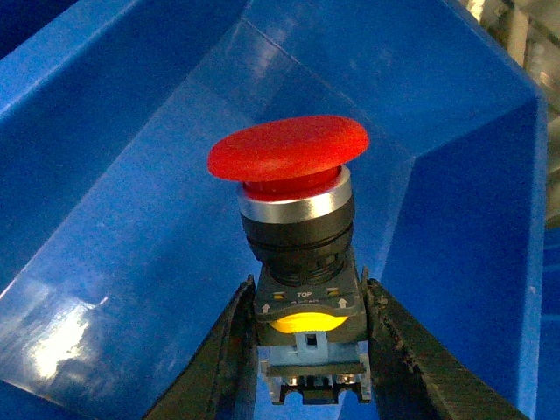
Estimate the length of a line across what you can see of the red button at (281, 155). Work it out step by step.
Real span: about 3.8 cm
Edge pixels: (207, 166), (367, 143)
Span in pixels = sqrt((367 - 207)^2 + (166 - 143)^2) = 162 px
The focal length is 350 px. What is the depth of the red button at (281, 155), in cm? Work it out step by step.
Distance from the camera = focal length * real span / span in pixels = 350 * 3.8 / 162 = 8.2 cm
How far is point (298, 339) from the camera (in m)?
0.087
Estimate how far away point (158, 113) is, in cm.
35.2
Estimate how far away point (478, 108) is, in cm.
41.4
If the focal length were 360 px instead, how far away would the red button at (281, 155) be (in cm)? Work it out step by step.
Distance from the camera = focal length * real span / span in pixels = 360 * 3.8 / 162 = 8.4 cm
